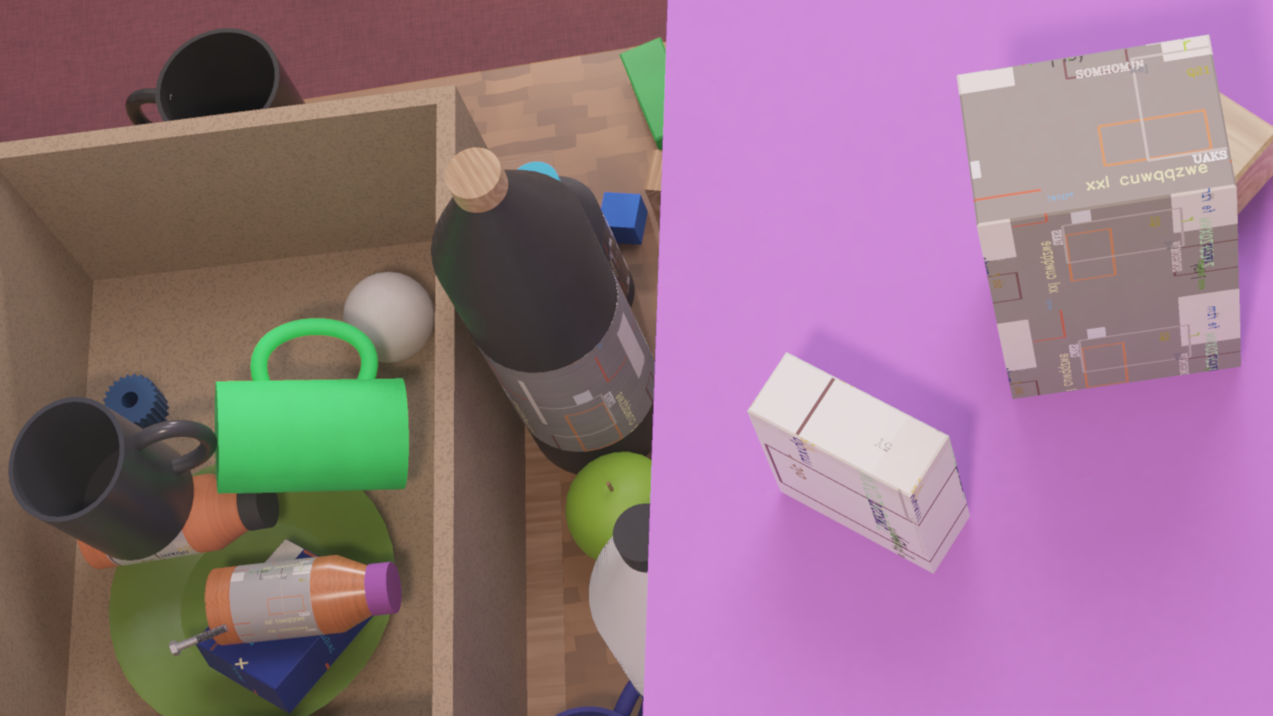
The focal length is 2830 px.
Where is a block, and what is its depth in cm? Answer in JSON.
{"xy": [625, 216], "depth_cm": 177.0}
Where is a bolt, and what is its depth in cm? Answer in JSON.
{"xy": [196, 640], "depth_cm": 163.1}
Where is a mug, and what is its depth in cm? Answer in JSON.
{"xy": [85, 463], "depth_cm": 169.2}
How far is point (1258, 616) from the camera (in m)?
1.06
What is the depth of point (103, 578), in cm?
176.1
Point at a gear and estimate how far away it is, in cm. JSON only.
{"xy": [137, 401], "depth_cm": 178.2}
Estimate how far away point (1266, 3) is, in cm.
117.2
